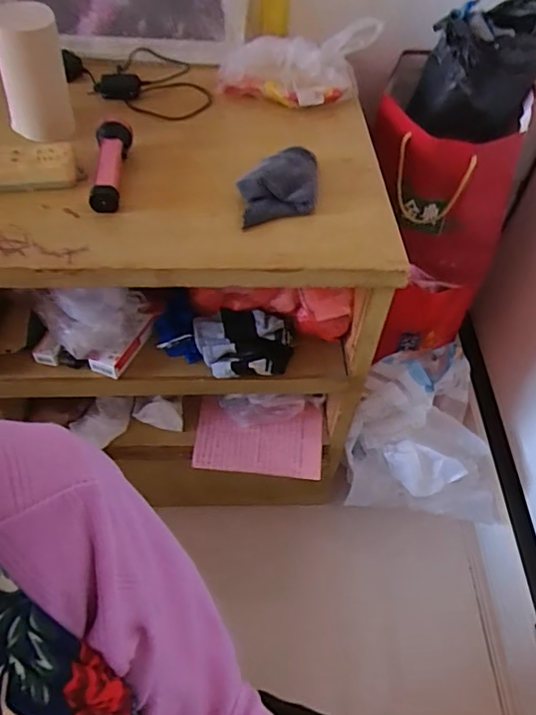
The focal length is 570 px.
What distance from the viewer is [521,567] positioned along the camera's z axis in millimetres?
963

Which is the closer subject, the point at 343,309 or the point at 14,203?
the point at 14,203

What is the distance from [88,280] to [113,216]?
88mm

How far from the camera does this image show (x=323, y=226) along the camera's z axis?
639 mm

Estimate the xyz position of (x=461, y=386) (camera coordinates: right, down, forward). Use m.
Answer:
(0.351, 0.053, 1.026)

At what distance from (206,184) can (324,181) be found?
5.71 inches

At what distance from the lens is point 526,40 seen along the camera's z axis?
71.7cm

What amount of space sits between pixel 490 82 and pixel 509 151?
0.338ft

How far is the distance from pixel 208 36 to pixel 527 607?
1018 mm

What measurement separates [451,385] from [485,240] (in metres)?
0.28

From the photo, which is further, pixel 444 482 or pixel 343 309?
pixel 444 482

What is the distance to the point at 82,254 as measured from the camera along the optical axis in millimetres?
586

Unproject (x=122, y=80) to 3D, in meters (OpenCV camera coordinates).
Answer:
(-0.199, -0.379, 0.775)

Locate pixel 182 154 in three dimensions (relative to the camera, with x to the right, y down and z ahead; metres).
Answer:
(-0.106, -0.253, 0.709)

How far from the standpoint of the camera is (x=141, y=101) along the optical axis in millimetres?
759

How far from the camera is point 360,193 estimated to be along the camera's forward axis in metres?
0.66

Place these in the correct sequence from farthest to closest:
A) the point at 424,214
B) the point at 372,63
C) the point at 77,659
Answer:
the point at 372,63, the point at 424,214, the point at 77,659

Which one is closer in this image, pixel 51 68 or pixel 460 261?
pixel 51 68

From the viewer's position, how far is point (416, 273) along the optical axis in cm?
96.5

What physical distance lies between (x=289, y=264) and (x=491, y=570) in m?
0.71

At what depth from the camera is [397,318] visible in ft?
3.42

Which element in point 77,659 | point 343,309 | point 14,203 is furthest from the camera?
point 343,309

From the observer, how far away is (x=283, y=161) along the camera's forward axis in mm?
651
